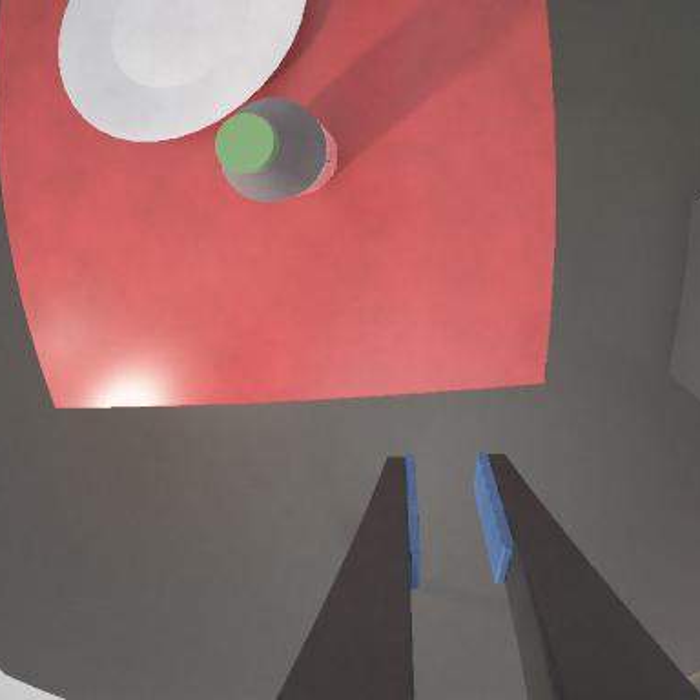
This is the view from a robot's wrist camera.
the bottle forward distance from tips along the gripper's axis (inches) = 4.7
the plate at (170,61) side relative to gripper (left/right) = left
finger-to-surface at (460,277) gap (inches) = 12.9
